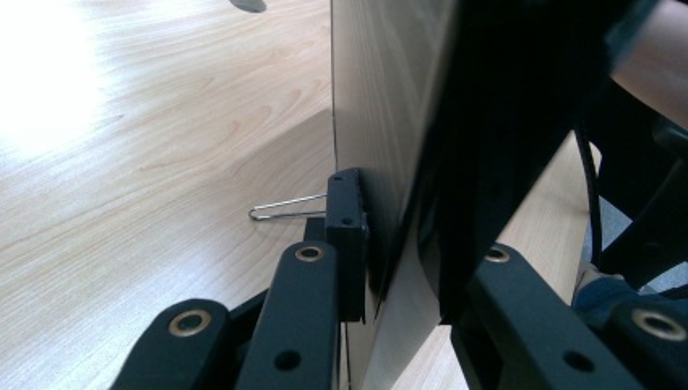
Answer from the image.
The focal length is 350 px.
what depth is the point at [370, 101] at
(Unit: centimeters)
8.8
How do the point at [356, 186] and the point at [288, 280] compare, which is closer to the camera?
point at [288, 280]
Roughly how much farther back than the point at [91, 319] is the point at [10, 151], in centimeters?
4.4
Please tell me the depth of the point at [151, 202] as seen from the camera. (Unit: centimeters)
26.2
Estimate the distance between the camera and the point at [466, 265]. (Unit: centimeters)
6.2
